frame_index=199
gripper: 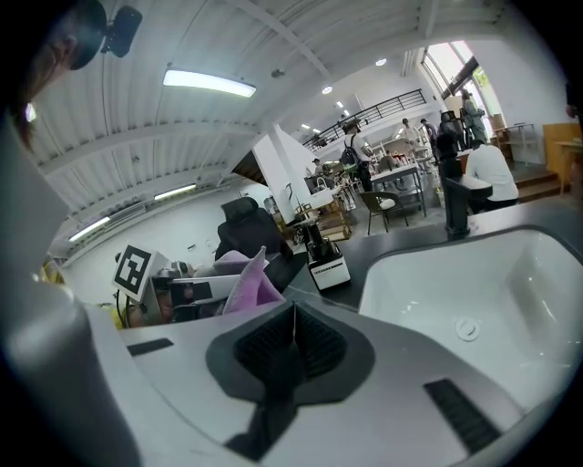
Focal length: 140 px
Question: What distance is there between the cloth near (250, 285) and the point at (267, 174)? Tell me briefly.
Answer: Just about 3661 mm.

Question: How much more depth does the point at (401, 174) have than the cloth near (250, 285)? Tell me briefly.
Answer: About 1471 mm.

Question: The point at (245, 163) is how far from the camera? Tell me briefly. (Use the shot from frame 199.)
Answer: 3950 mm.

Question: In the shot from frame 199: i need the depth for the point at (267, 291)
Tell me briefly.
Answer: Roughly 184 mm.

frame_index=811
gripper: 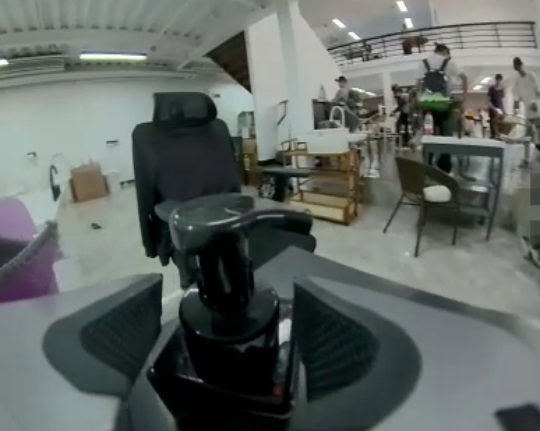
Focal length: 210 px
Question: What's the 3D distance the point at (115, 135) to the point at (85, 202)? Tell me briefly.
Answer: 1689 mm

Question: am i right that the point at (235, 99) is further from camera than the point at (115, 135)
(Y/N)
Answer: Y.

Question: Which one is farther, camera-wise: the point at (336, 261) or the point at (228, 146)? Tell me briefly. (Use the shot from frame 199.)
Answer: Farther: the point at (228, 146)

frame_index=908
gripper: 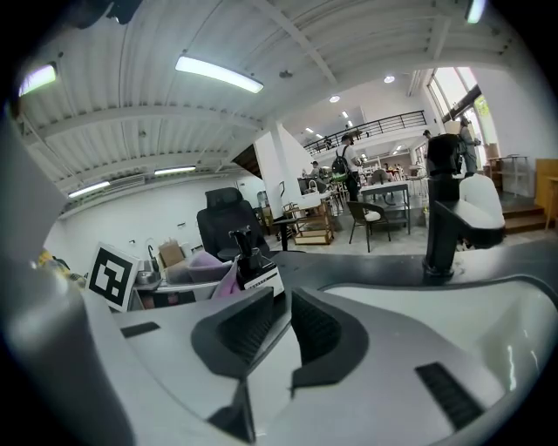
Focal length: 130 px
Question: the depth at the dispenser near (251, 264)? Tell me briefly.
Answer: 192 mm, roughly.

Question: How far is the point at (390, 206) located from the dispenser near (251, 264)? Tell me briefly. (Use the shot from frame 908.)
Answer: About 2438 mm apart.

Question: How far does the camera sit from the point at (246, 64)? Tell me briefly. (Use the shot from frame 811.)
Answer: The camera is 3693 mm from the point at (246, 64).

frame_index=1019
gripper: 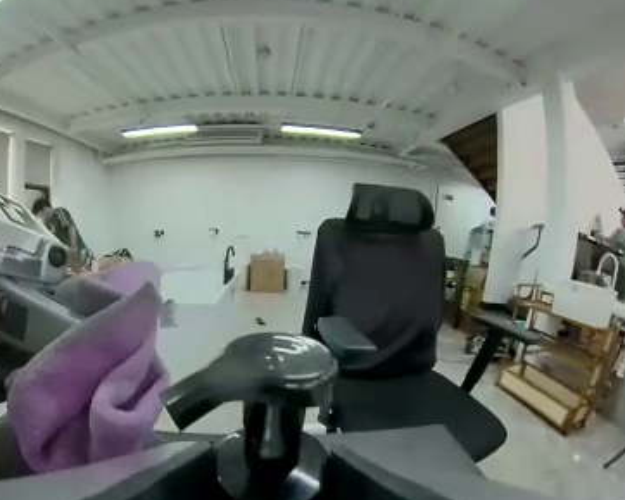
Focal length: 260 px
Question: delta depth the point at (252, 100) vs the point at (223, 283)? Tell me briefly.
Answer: It's 1596 mm deeper.

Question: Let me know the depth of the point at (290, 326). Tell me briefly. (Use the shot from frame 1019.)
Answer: Looks like 2798 mm.

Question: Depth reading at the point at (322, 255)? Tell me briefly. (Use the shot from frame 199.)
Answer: 246 mm, roughly.

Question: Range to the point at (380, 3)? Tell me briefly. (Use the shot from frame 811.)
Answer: 3168 mm from the camera.

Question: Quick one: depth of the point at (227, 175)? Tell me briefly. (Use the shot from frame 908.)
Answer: The camera is 5322 mm from the point at (227, 175).

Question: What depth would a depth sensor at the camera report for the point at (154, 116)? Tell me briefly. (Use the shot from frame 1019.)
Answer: Roughly 3399 mm.

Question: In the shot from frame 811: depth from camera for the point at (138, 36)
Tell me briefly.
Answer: 2254 mm, roughly.

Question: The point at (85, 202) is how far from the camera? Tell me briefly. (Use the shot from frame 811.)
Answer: Maybe 3035 mm.

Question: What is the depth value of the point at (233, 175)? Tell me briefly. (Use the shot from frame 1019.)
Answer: The camera is 4984 mm from the point at (233, 175).

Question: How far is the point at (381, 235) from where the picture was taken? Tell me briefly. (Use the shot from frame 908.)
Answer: 1738 mm, roughly.

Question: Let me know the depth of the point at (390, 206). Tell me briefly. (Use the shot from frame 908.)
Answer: It's 1790 mm away.

